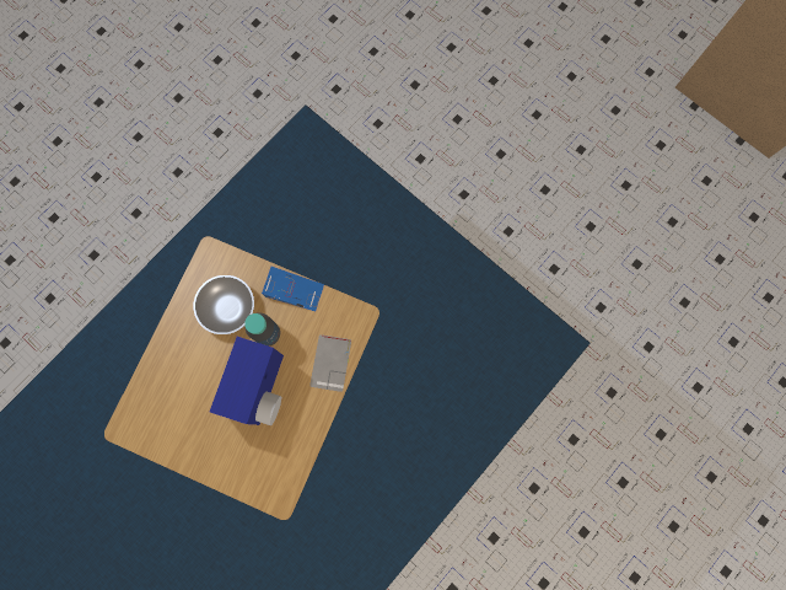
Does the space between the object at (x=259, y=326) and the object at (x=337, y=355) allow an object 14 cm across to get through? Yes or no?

no

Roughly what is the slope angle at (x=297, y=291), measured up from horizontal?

18°

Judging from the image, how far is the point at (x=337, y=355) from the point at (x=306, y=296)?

11 cm

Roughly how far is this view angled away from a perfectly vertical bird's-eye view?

12°

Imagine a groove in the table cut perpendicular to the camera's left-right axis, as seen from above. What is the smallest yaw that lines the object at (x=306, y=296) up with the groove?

74°

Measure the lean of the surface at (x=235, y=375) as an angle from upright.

90°

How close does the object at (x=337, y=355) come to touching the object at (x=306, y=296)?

4 cm

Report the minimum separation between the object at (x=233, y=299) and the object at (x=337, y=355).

11 cm

